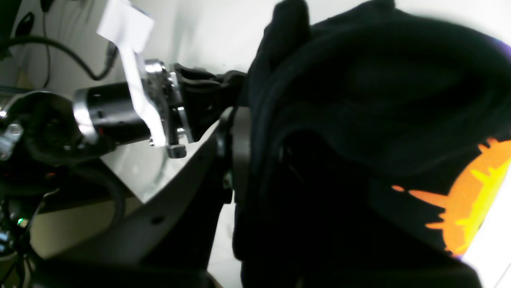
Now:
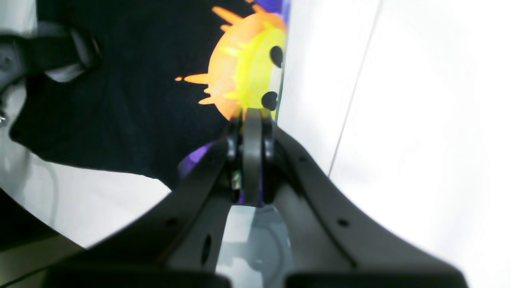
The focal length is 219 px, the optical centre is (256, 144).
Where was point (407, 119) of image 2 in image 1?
out of view
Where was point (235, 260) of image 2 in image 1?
out of view
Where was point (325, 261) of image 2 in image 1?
on the gripper
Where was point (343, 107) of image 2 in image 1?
out of view
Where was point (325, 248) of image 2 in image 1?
on the gripper
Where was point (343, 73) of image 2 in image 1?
out of view
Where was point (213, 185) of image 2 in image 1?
on the gripper
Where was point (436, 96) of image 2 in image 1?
out of view
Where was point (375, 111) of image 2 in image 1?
out of view
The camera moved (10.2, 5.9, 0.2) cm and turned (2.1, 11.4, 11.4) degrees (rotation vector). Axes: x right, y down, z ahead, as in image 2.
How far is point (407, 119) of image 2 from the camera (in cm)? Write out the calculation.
Match in image 1: out of view, so can't triangulate
Depth by eye ≈ 16.1 cm
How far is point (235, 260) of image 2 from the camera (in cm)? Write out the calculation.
Match in image 1: out of view, so can't triangulate
Depth by eye ≈ 20.5 cm
